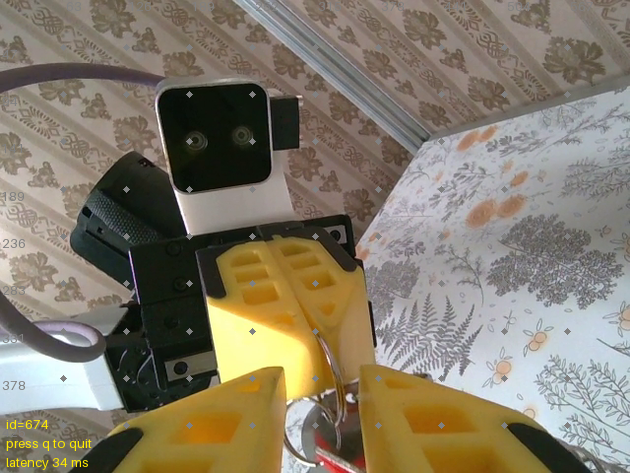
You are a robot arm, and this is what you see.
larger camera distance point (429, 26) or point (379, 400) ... point (429, 26)
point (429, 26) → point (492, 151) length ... 194 millimeters
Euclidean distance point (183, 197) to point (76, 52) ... 643 millimeters
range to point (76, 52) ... 625 millimeters
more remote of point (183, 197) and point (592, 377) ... point (592, 377)
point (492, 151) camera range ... 508 millimeters
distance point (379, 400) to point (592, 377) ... 250 millimeters
